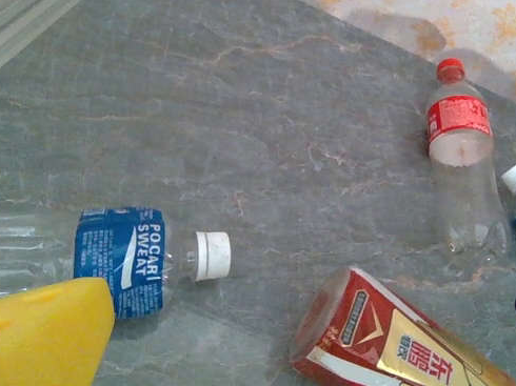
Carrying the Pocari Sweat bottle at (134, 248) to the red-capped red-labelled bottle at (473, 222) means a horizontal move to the right in the frame.
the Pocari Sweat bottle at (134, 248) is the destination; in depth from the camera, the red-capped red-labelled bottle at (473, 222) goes closer
